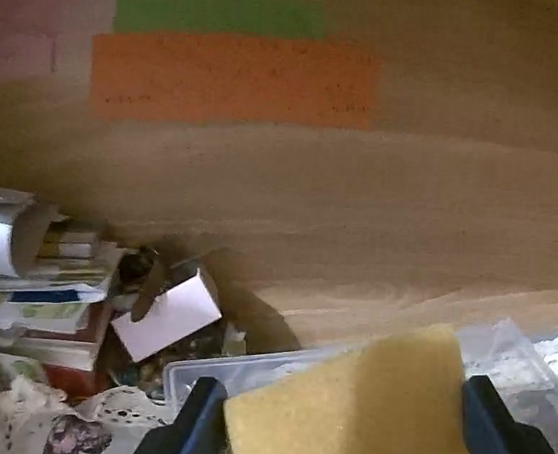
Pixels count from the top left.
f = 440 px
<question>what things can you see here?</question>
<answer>there's a yellowish sponge-like block, dark gripper fingers, a clear plastic container, a stack of papers and books, a small pale box, some lacy fabric and colored paper strips on a brown backdrop.</answer>
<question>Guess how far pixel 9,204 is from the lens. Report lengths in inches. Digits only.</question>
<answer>8.2</answer>
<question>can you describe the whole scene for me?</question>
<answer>a gripper's dark fingers are on either side of a pale yellow block at the bottom of the view, with a clear plastic container behind it. to the left there's a cluttered pile of papers, books, a small pale box and lacy fabric. the background is a plain brown surface with strips of orange, green and pinkish paper near the top.</answer>
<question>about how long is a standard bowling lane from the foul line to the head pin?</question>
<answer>it's 60 feet, or a little over 18 meters.</answer>
